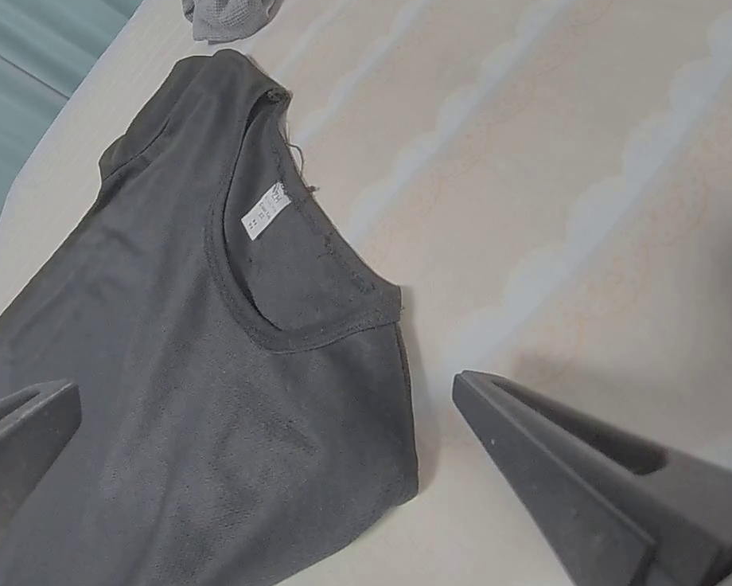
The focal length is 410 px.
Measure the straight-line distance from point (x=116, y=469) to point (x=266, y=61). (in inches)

Estimated: 11.9 inches.

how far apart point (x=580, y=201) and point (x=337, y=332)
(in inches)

Somewhere around 3.9 inches.

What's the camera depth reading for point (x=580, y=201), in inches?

Maybe 5.2 inches.

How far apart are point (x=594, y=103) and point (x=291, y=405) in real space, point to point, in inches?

It comes to 6.3 inches.

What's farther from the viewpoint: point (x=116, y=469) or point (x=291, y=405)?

Point (x=116, y=469) lies farther out.

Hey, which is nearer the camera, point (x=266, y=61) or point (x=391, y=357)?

The closer one is point (x=391, y=357).

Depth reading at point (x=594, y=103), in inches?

Roughly 5.4 inches from the viewpoint.

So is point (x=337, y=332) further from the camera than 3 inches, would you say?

Yes

